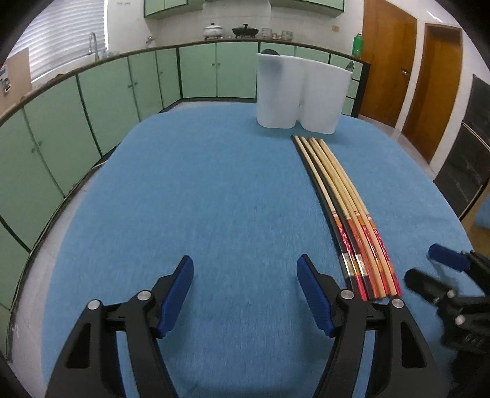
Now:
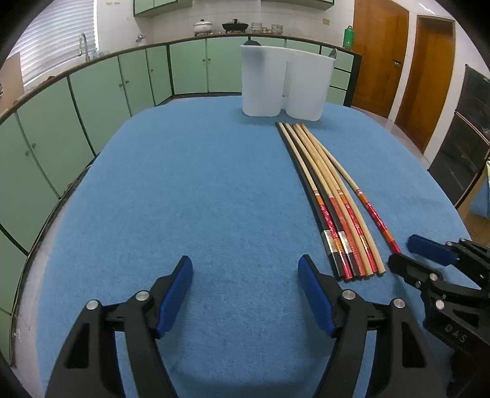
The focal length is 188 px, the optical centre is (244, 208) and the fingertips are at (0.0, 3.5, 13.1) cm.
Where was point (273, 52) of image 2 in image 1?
[291, 62]
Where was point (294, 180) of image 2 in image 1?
[311, 199]
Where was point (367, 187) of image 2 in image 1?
[378, 204]
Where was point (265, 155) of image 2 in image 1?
[283, 170]
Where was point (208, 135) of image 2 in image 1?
[223, 145]
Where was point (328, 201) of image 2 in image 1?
[346, 222]
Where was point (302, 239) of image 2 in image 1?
[317, 260]
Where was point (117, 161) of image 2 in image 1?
[128, 168]
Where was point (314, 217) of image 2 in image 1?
[331, 239]
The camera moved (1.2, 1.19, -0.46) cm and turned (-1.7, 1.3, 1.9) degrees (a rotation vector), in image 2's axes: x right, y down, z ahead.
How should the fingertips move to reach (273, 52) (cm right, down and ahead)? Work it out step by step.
Match in image 1: (291, 62)
Lens distortion: too large to triangulate
Depth ≈ 19.2 cm
Right of the camera ≈ 4.1 cm
Down from the camera ≈ -21.6 cm
Offset = (right, down, depth) - fingertips = (4.1, -21.6, 19.2) - (0.0, 3.5, 13.1) = (4.1, -25.1, 6.1) cm
Would the fingertips close on that exact spot? no
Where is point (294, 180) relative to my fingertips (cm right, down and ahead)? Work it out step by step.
Match in image 1: (311, 199)
Lens distortion: too large to triangulate
Depth ≈ 18.4 cm
Right of the camera = (x - centre x) * depth / focal length = (294 - 244) * 18.4 / 188 = 4.9 cm
Down from the camera = (y - centre y) * depth / focal length = (180 - 208) * 18.4 / 188 = -2.7 cm
Offset = (right, down, depth) - fingertips = (4.9, -2.7, 18.4) - (0.0, 3.5, 13.1) = (4.9, -6.2, 5.3) cm
Would the fingertips close on that exact spot? no
